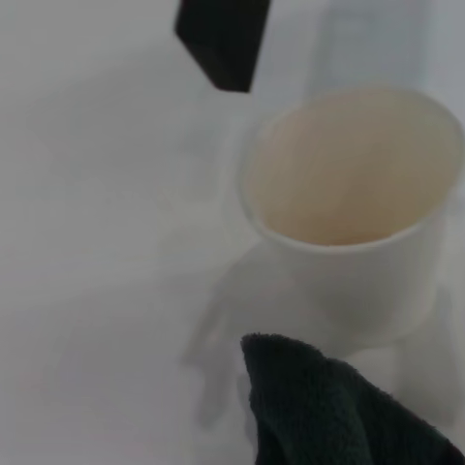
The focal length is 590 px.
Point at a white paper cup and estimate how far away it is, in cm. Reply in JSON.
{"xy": [348, 178], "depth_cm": 23.2}
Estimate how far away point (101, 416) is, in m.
0.254
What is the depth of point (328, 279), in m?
0.189
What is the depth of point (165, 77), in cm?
39.1
